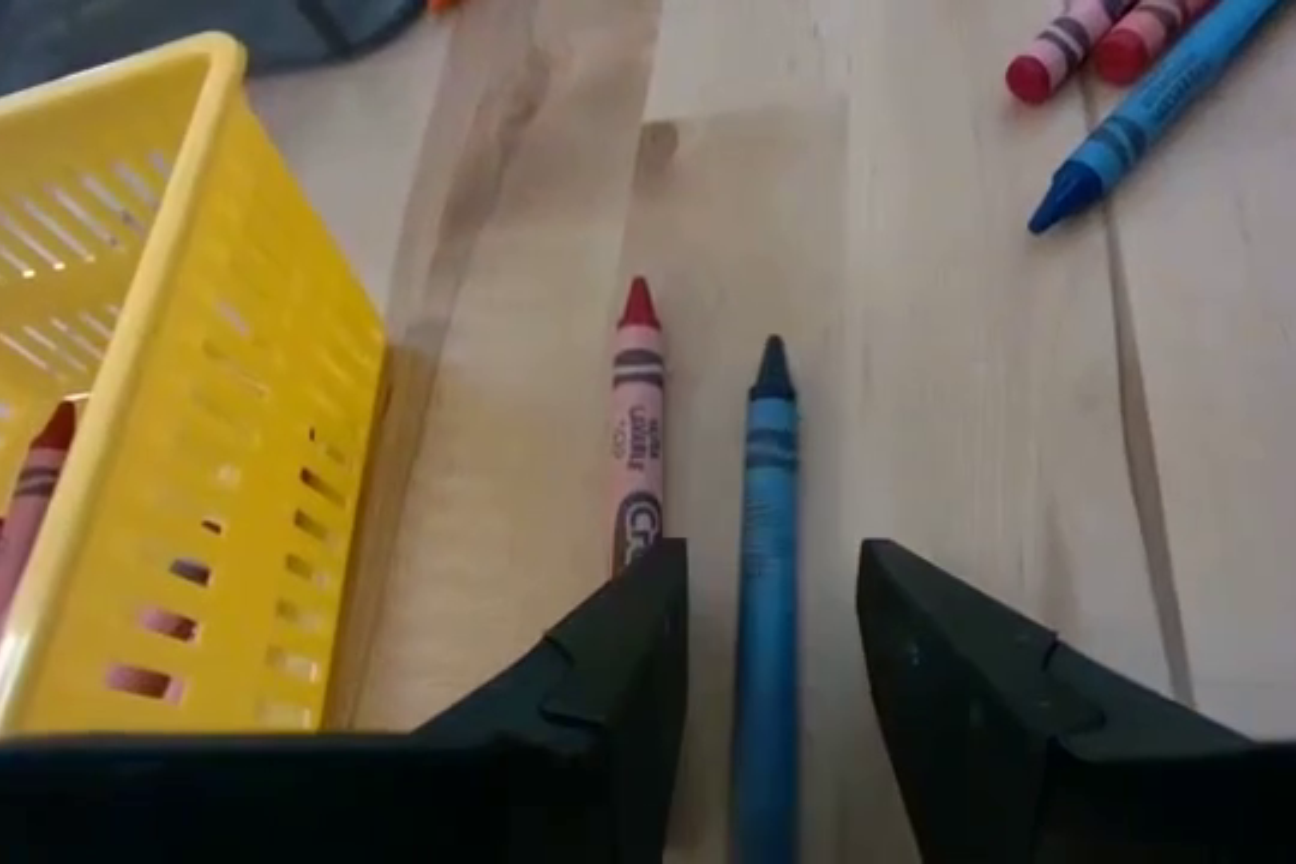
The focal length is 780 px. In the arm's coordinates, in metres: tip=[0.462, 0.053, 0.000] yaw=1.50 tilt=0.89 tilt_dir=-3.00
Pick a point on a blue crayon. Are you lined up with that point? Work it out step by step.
Blue crayon: pixel (769, 577)
Spot straight below the gripper: (779, 574)
Offset right in the picture: about -0.002 m
Offset up in the picture: about -0.001 m
Picture right, in the arm's axes = (cos(yaw), sin(yaw)) = (cos(1.50), sin(1.50)) = (0.071, 0.997)
Picture up, in the arm's axes = (-sin(yaw), cos(yaw)) = (-0.997, 0.071)
Move = offset right * picture right + offset up * picture up = -0.002 * (0.071, 0.997) + (-0.001) * (-0.997, 0.071) = (0.001, -0.002) m
Goal = tip + move = (0.462, 0.053) + (0.001, -0.002) = (0.463, 0.051) m
Length of the move = sqrt(0.001^2 + (-0.002)^2) = 0.002 m
Lined up (within 0.02 m)? 0.002 < 0.02, so yes
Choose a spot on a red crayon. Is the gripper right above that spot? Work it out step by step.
Red crayon: pixel (632, 452)
Spot straight below the gripper: (779, 574)
Offset right in the picture: about -0.023 m
Offset up in the picture: about 0.021 m
Picture right, in the arm's axes = (cos(yaw), sin(yaw)) = (cos(1.50), sin(1.50)) = (0.071, 0.997)
Picture up, in the arm's axes = (-sin(yaw), cos(yaw)) = (-0.997, 0.071)
Move = offset right * picture right + offset up * picture up = -0.023 * (0.071, 0.997) + 0.021 * (-0.997, 0.071) = (-0.023, -0.021) m
Goal = tip + move = (0.462, 0.053) + (-0.023, -0.021) = (0.439, 0.032) m
Length of the move = sqrt((-0.023)^2 + (-0.021)^2) = 0.031 m
Lined up (within 0.02 m)? 0.031 >= 0.02, so no
